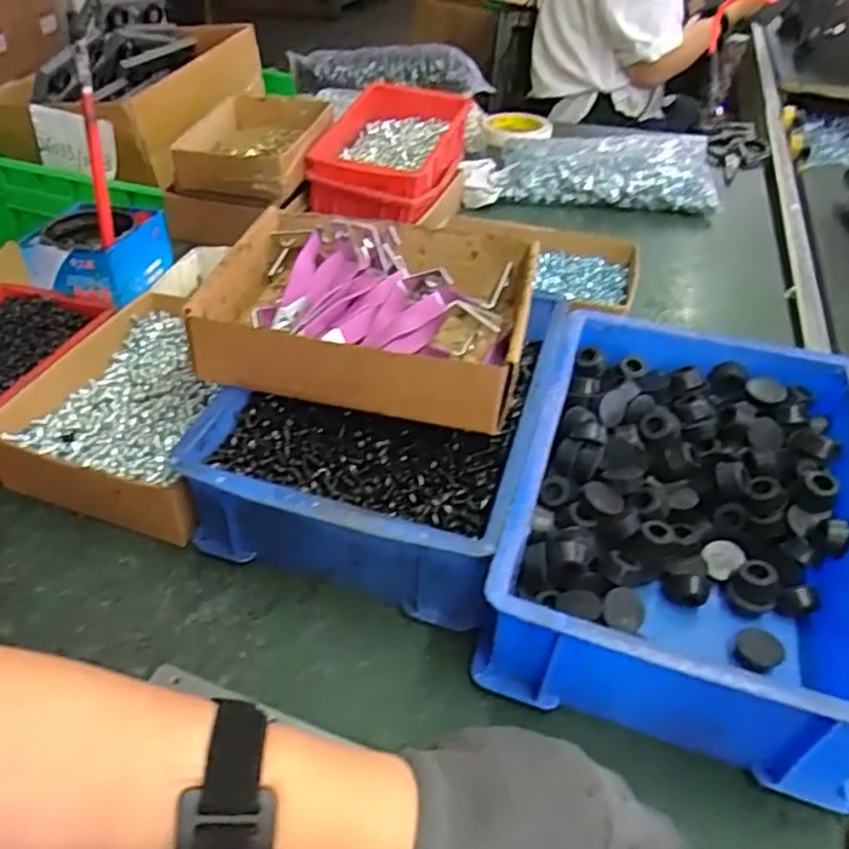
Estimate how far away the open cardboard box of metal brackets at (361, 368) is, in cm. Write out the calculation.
Opposite edges: (186, 301), (520, 361)
Physical size ≈ 24.2 cm
Size in the image = √((520 - 186)² + (361 - 301)²) = 339 px
Focal length ≈ 700 px
Distance = focal length · physical size / size in the image = 700 · 24.2 / 339 = 50.0 cm
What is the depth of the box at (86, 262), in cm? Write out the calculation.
Opposite edges: (18, 250), (173, 259)
Physical size ≈ 14.3 cm
Size in the image = √((173 - 18)² + (259 - 250)²) = 155 px
Distance = focal length · physical size / size in the image = 700 · 14.3 / 155 = 64.6 cm
